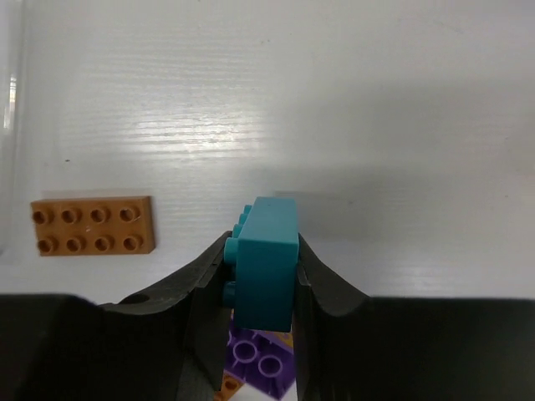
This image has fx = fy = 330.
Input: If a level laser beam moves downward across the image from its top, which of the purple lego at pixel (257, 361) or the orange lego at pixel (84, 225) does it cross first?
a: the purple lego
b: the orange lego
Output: b
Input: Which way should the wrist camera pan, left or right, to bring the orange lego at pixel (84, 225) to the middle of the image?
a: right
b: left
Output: b
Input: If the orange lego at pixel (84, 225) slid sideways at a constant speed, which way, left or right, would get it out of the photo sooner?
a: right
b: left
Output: b
